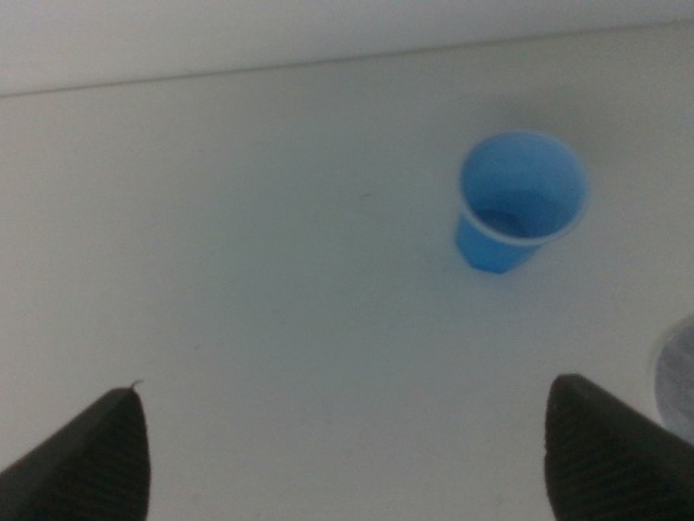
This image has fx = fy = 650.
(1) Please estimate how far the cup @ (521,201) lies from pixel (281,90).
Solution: 0.195 meters
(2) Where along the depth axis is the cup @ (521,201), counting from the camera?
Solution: 0.420 meters
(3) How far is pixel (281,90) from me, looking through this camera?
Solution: 0.486 meters
